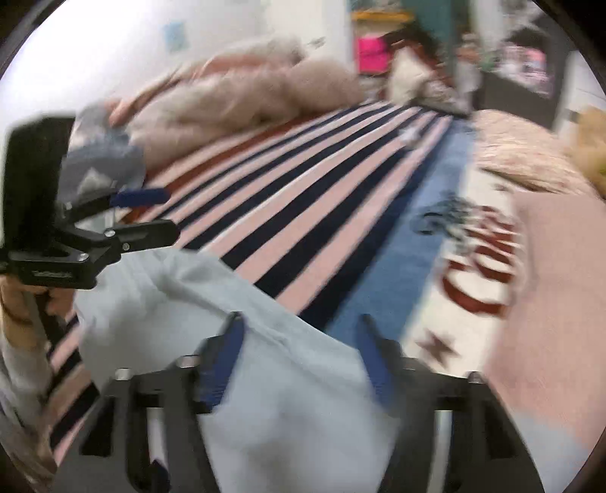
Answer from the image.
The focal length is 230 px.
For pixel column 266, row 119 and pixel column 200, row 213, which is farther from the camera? Between pixel column 266, row 119 and pixel column 200, row 213, the greater distance from the camera belongs to pixel column 266, row 119.
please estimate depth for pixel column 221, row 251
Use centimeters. Pixel column 221, row 251 sits 29.3 centimetres from the camera.
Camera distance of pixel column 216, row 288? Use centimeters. Seen from the camera, pixel column 216, row 288 lies at a depth of 24.5 centimetres.
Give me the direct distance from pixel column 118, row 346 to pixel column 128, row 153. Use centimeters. Straight-line distance, pixel column 118, row 346 to pixel column 128, row 153: 45.4 centimetres.
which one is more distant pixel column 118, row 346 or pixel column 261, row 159 Seen from the camera, of pixel column 118, row 346 and pixel column 261, row 159 the further one is pixel column 261, row 159.
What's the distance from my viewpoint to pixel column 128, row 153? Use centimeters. The z-distance from the camera to pixel column 128, row 153 is 40.7 centimetres.
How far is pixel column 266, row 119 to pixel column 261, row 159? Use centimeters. The distance of pixel column 266, row 119 from pixel column 261, row 159 is about 28.2 centimetres.
